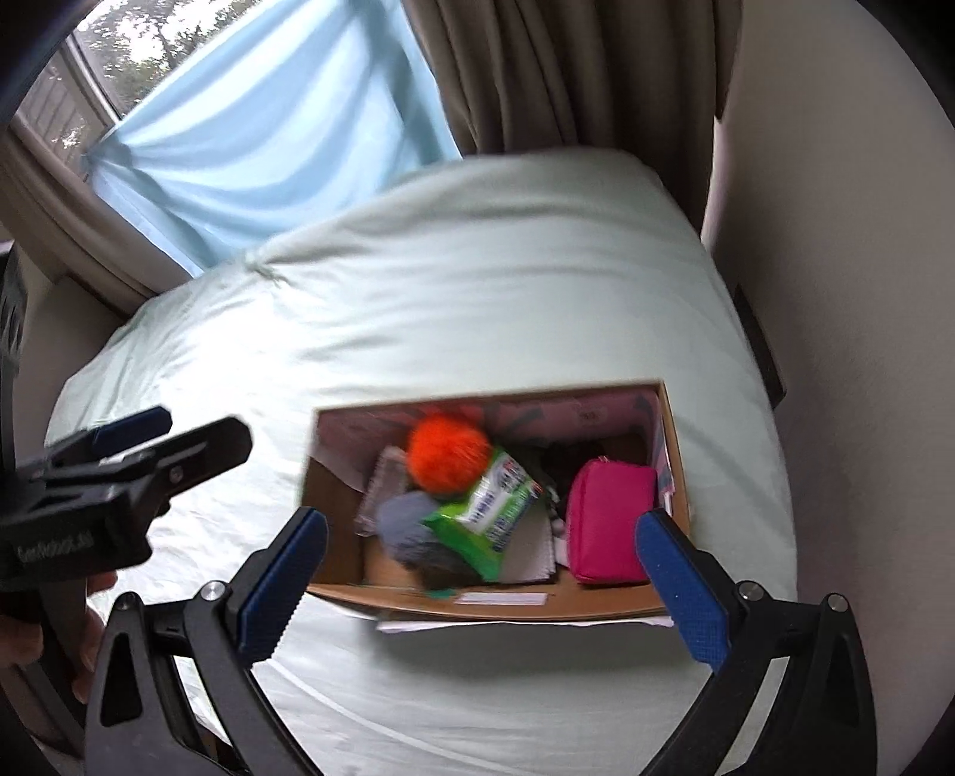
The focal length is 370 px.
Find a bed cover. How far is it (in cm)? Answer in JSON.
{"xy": [508, 268], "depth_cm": 47.6}
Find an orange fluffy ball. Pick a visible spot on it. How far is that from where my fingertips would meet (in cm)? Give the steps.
Where the fingertips would meet: pixel (481, 508), depth ≈ 12.9 cm
Orange fluffy ball: pixel (448, 453), depth ≈ 28.9 cm
Ahead = object depth - fingertip depth = 28.9 - 12.9 = 16.0 cm
Right of the fingertips ≈ -2.5 cm
Down from the fingertips ≈ 0.0 cm
Distance = √(ahead² + right² + down²) = √(16.0² + (-2.5)² + 0.0²) = 16.2 cm
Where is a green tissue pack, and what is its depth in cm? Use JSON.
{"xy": [487, 513], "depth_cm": 27.4}
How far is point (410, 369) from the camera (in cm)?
44.9
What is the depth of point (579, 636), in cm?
27.3
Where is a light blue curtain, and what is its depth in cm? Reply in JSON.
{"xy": [268, 138], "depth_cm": 67.0}
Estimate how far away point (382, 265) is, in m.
0.556
